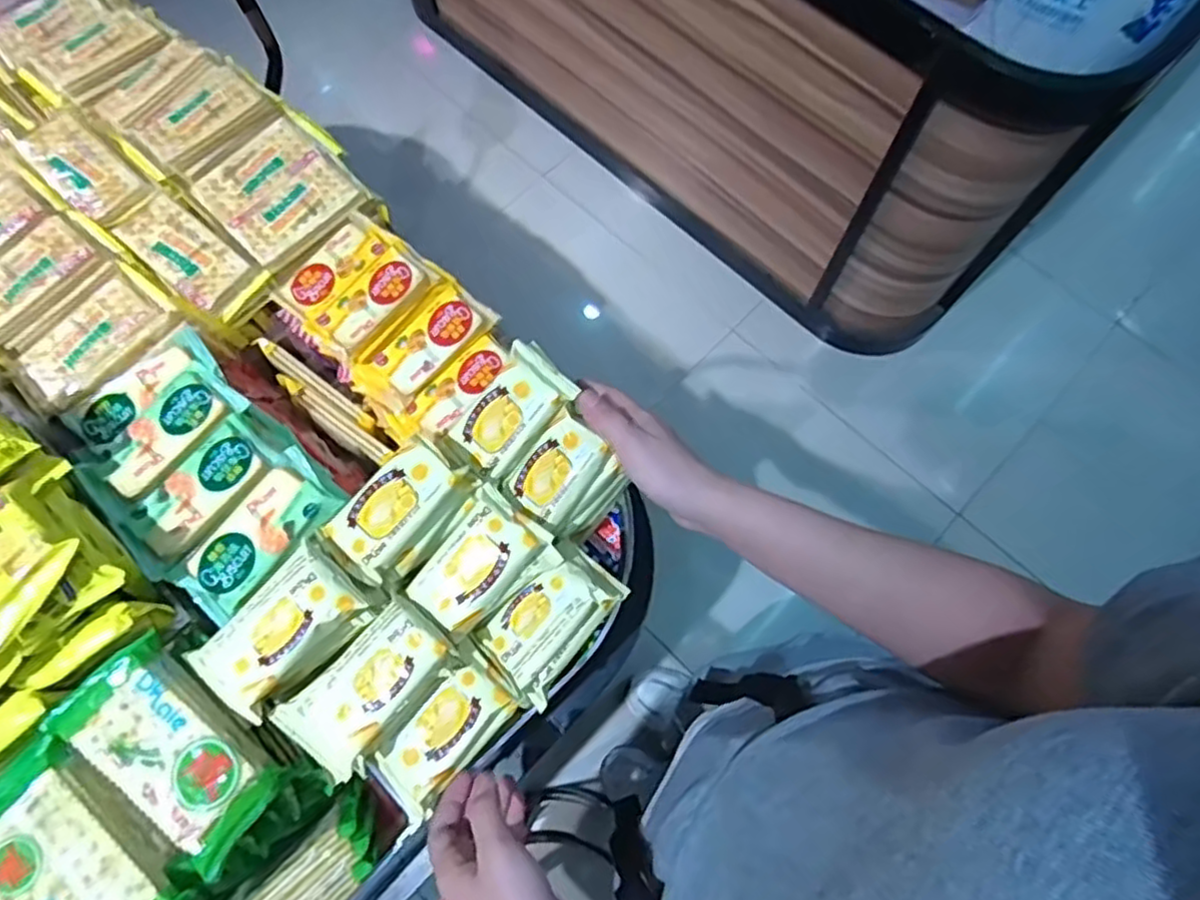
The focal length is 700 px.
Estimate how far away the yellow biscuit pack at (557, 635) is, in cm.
50.1
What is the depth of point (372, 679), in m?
0.425
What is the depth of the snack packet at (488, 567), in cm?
47.1
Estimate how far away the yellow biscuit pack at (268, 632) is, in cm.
42.3
